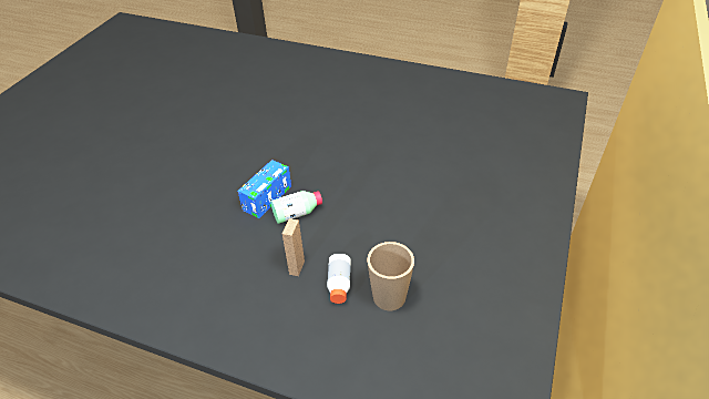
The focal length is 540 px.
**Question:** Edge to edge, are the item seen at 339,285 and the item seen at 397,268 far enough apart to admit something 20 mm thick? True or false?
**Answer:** True.

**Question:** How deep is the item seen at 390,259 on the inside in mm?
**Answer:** About 108 mm.

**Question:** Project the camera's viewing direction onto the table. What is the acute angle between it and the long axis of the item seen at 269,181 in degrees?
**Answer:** About 34 deg.

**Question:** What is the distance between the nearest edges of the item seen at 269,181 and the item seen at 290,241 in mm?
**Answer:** About 148 mm.

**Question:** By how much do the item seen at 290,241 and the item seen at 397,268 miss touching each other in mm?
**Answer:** About 145 mm.

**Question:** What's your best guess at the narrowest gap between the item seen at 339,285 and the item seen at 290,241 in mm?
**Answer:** About 54 mm.

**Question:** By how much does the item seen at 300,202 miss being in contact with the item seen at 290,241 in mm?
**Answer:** About 97 mm.

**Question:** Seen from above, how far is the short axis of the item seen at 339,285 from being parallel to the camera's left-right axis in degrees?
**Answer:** About 2 deg.

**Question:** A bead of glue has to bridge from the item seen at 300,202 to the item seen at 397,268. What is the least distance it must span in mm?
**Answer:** About 232 mm.

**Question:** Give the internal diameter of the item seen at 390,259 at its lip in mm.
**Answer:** About 74 mm.

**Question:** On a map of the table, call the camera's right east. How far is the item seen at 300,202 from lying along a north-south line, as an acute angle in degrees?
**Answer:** About 68 deg.

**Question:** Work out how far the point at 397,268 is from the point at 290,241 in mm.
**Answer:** About 207 mm.

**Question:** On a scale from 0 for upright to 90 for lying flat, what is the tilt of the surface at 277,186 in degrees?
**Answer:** About 1 deg.

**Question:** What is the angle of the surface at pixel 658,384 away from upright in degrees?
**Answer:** About 0 deg.

